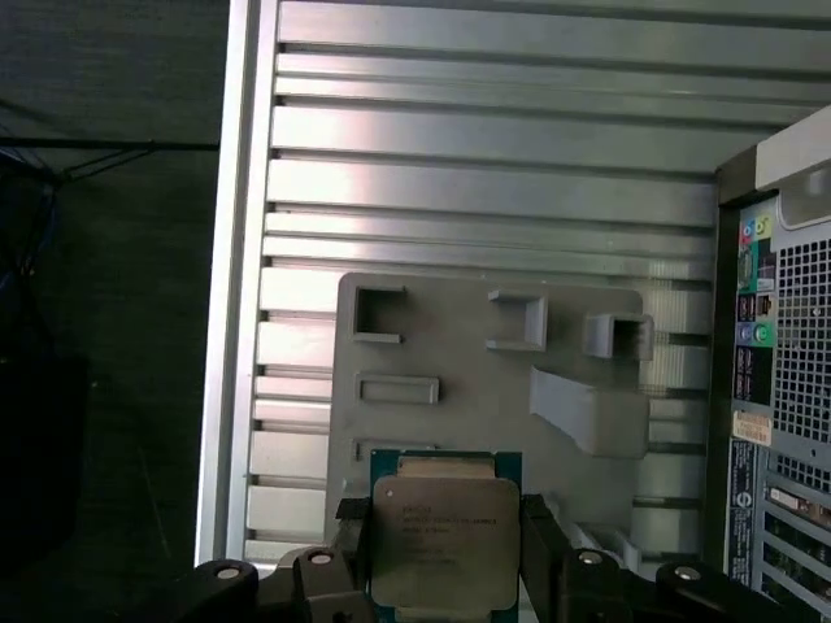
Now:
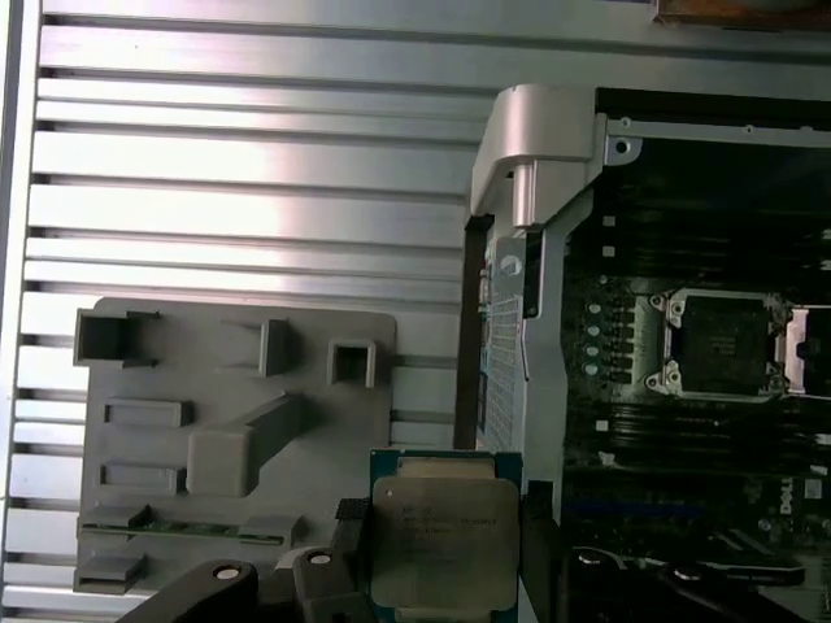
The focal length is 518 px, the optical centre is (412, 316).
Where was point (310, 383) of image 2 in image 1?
[562, 359]
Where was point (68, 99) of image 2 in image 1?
[309, 73]
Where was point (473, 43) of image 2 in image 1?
[713, 23]
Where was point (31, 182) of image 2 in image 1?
[270, 157]
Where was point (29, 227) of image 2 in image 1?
[267, 203]
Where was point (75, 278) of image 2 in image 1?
[315, 253]
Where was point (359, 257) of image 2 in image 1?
[604, 235]
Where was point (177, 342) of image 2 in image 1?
[426, 318]
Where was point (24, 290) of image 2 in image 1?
[262, 265]
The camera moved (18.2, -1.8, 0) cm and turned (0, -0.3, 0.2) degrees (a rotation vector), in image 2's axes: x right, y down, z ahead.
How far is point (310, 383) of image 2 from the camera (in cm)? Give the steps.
Same point in image 1: (562, 359)
Lens distortion: small
Without the rotation = (562, 359) rotated by (0, 0.3, -0.2) degrees = (565, 359)
Parallax in x = 565 - 310 = 255 px
Pixels from centre = 565 - 412 = 153 px
Depth = (focal length * move right - pixels from centre * move ahead) / parallax = (518 * 18.2 - 153 * 0) / 255 = (9427.6 - 0) / 255 = 9427.6 / 255 = 37.0 cm
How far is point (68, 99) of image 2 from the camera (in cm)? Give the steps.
Same point in image 1: (309, 73)
Lens distortion: small
Without the rotation = (309, 73) rotated by (0, 0.3, -0.2) degrees = (311, 74)
Parallax in x = 311 - 68 = 243 px
Pixels from centre = 311 - 412 = -101 px
Depth = (focal length * move right - pixels from centre * move ahead) / parallax = (518 * 18.2 - (-101) * 0) / 243 = (9427.6 - 0) / 243 = 9427.6 / 243 = 38.8 cm
